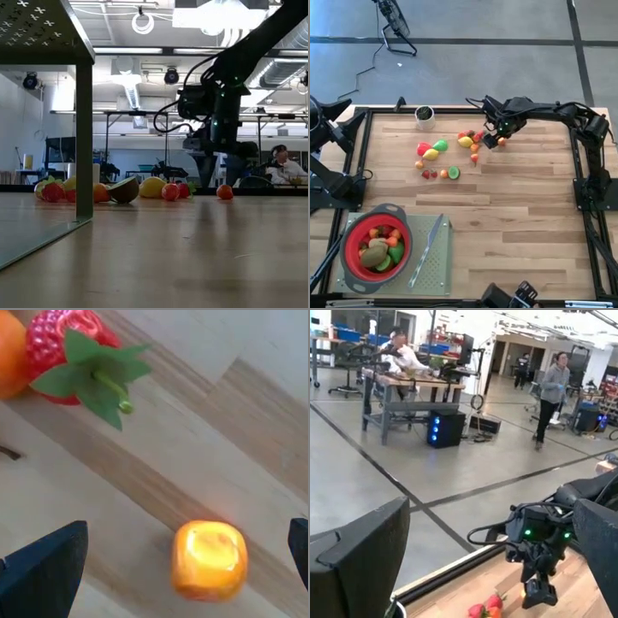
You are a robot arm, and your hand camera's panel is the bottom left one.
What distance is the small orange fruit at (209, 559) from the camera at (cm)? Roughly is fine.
11 centimeters

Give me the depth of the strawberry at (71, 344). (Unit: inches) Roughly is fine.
3 inches

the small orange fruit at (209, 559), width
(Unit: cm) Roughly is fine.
3 centimeters

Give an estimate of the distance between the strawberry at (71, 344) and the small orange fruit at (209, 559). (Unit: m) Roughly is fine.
0.08 meters

